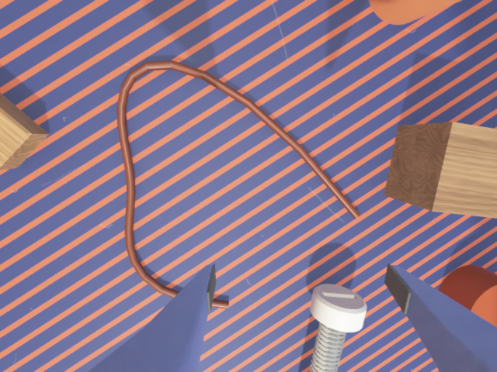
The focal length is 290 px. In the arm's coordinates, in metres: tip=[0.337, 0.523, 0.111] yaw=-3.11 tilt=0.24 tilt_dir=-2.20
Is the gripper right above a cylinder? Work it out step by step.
Cylinder: pixel (473, 291)
Where the gripper would land: (259, 212)
Error right in the image ≈ 0.160 m
Error up in the image ≈ -0.063 m
Image right, in the arm's axes = (cos(yaw), sin(yaw)) = (cos(-3.11), sin(-3.11)) = (-1.000, -0.032)
Image up, in the arm's axes = (-sin(yaw), cos(yaw)) = (0.032, -1.000)
Move = error right × image right + error up × image up = 0.160 × (-1.000, -0.032) + (-0.063) × (0.032, -1.000) = (-0.162, 0.058) m
Target = tip + move = (0.337, 0.523) + (-0.162, 0.058) = (0.175, 0.581) m
Length of the move = √((-0.162)² + 0.058²) = 0.172 m
Lined up (within 0.02 m)? 0.172 ≥ 0.02, so no
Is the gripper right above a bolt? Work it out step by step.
Bolt: pixel (335, 315)
Where the gripper would land: (259, 212)
Error right in the image ≈ 0.046 m
Error up in the image ≈ -0.064 m
Image right, in the arm's axes = (cos(yaw), sin(yaw)) = (cos(-3.11), sin(-3.11)) = (-1.000, -0.032)
Image up, in the arm's axes = (-sin(yaw), cos(yaw)) = (0.032, -1.000)
Move = error right × image right + error up × image up = 0.046 × (-1.000, -0.032) + (-0.064) × (0.032, -1.000) = (-0.048, 0.063) m
Target = tip + move = (0.337, 0.523) + (-0.048, 0.063) = (0.289, 0.586) m
Length of the move = √((-0.048)² + 0.063²) = 0.079 m
Lined up (within 0.02 m)? 0.079 ≥ 0.02, so no
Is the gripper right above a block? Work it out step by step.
Block: pixel (445, 168)
Where the gripper would land: (259, 212)
Error right in the image ≈ 0.103 m
Error up in the image ≈ 0.035 m
Image right, in the arm's axes = (cos(yaw), sin(yaw)) = (cos(-3.11), sin(-3.11)) = (-1.000, -0.032)
Image up, in the arm's axes = (-sin(yaw), cos(yaw)) = (0.032, -1.000)
Move = error right × image right + error up × image up = 0.103 × (-1.000, -0.032) + 0.035 × (0.032, -1.000) = (-0.102, -0.038) m
Target = tip + move = (0.337, 0.523) + (-0.102, -0.038) = (0.235, 0.485) m
Length of the move = √((-0.102)² + (-0.038)²) = 0.109 m
Lined up (within 0.02 m)? 0.109 ≥ 0.02, so no
